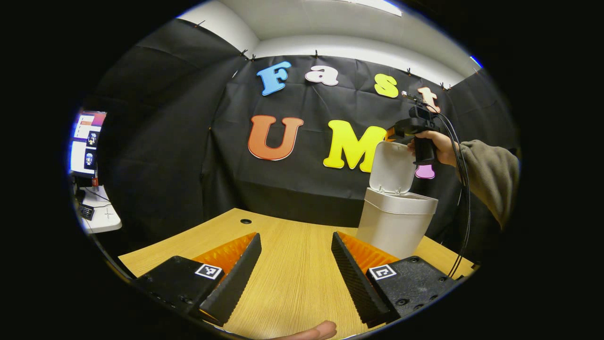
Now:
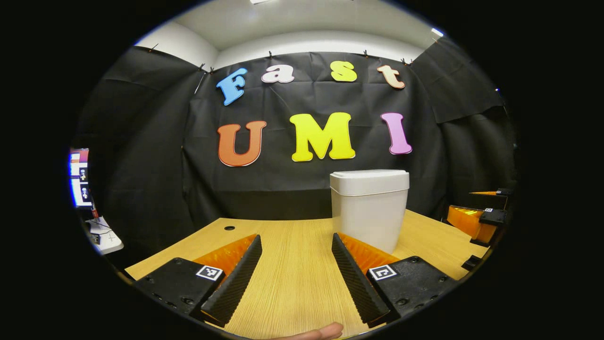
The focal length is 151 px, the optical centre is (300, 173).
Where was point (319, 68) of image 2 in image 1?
[363, 78]
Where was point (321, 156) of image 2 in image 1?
[351, 166]
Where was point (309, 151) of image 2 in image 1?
[341, 159]
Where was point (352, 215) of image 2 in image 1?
[384, 231]
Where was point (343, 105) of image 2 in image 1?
[382, 119]
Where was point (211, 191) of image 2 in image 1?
[232, 179]
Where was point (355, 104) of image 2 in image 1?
[392, 121]
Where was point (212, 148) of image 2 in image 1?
[242, 135]
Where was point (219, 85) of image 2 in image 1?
[259, 73]
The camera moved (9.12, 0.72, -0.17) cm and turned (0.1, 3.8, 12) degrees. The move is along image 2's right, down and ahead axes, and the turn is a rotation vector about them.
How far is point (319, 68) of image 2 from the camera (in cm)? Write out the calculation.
Same point in image 1: (363, 78)
Lens distortion: too large to triangulate
Estimated depth ≈ 79.0 cm
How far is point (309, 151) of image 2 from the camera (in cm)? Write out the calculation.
Same point in image 1: (341, 159)
Lens distortion: small
Without the rotation = (341, 159) rotated by (-0.1, -3.8, -12) degrees = (327, 152)
Shift in x = 327 - 309 = 18 px
Pixels from centre = 327 - 300 = 27 px
Depth = (focal length * move right - pixels from centre * move ahead) / shift = (151 * 9.12 - 27 * (-0.17)) / 18 = (1377.12 - (-4.59)) / 18 = 1381.71 / 18 = 76.8 cm
